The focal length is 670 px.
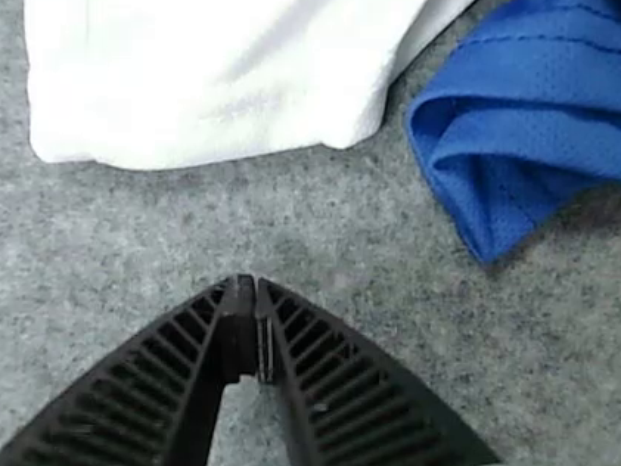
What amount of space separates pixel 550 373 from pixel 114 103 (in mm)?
101

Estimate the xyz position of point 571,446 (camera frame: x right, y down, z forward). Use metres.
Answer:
(0.051, 0.041, 0.137)

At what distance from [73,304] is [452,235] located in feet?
0.26

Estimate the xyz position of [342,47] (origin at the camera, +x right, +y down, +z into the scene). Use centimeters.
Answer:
(0.7, -3.7, 13.4)

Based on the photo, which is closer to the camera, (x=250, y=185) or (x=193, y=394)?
(x=193, y=394)

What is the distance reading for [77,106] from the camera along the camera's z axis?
13.0cm

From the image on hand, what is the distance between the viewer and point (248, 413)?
136 mm

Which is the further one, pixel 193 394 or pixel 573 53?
pixel 573 53

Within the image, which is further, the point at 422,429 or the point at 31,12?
the point at 31,12

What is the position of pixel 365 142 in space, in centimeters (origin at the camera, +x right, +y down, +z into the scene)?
(1.1, -1.9, 13.8)

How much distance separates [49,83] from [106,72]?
0.038 feet

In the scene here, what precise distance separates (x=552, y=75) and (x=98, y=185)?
90 mm

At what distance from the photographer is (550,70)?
0.12 m

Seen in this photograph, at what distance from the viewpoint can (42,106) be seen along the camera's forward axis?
13.0cm

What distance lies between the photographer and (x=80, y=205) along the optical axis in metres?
0.14

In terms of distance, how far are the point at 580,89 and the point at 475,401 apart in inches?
2.47

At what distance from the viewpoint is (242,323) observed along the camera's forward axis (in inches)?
4.43

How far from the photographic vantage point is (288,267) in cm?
13.7

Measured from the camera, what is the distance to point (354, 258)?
0.450 ft

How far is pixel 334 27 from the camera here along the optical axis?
0.439 feet

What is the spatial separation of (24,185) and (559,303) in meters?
0.11
